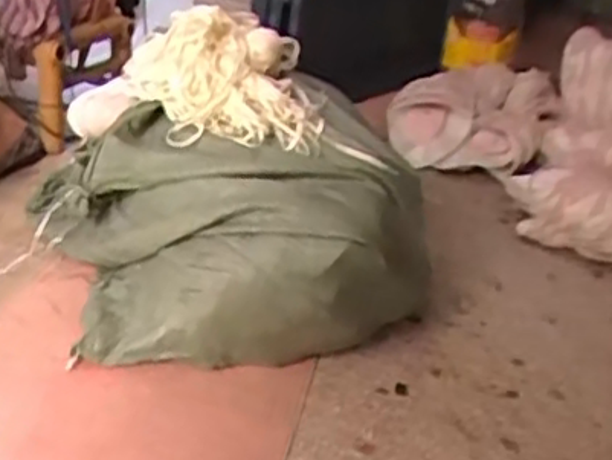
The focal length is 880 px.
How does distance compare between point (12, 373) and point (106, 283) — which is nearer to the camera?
point (12, 373)

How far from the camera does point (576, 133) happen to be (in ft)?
6.727

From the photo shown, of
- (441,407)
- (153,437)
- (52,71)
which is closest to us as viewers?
(153,437)

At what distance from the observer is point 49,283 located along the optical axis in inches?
59.31

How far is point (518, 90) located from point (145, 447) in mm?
1486

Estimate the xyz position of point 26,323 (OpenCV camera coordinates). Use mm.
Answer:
(-456, 152, 1429)

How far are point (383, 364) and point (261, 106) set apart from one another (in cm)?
47.2

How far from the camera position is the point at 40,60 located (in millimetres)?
1848

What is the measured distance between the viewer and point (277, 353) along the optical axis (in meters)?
1.368

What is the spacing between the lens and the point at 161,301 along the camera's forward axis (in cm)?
135.4

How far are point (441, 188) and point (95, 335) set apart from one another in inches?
36.96

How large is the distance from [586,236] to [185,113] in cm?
85.9

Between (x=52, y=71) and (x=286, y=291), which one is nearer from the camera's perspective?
(x=286, y=291)

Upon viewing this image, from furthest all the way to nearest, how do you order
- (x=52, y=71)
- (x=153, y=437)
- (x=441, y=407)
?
1. (x=52, y=71)
2. (x=441, y=407)
3. (x=153, y=437)

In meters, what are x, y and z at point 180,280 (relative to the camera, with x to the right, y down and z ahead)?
(-0.190, 0.076, 1.335)

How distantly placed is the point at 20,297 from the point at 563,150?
4.090ft

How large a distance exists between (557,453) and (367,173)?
51.4cm

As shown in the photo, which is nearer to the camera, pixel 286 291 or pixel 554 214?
pixel 286 291

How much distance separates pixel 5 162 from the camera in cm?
184.7

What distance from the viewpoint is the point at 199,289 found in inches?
52.19

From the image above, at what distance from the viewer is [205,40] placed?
1498mm

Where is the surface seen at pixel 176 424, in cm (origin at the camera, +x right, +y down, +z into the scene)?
(-19.0, 28.4, 128.9)

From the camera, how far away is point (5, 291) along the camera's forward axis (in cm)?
148.2
